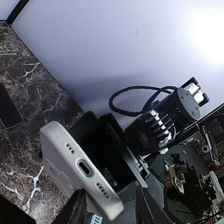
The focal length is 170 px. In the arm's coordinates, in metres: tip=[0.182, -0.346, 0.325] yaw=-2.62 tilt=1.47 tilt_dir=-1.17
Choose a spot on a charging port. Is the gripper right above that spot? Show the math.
Charging port: pixel (84, 168)
Going straight down, the gripper lands at: (111, 195)
Error right in the picture ≈ -0.021 m
Error up in the picture ≈ 0.010 m
Picture right, in the arm's axes = (cos(yaw), sin(yaw)) = (cos(-2.62), sin(-2.62)) = (-0.867, -0.498)
Picture up, in the arm's axes = (-sin(yaw), cos(yaw)) = (0.498, -0.867)
Move = error right · picture right + error up · picture up = -0.021 · (-0.867, -0.498) + 0.010 · (0.498, -0.867) = (0.023, 0.002) m
Goal = tip + move = (0.182, -0.346) + (0.023, 0.002) = (0.205, -0.344) m
Distance to move = √(0.023² + 0.002²) = 0.023 m
Lined up (within 0.02 m)? 0.023 ≥ 0.02, so no
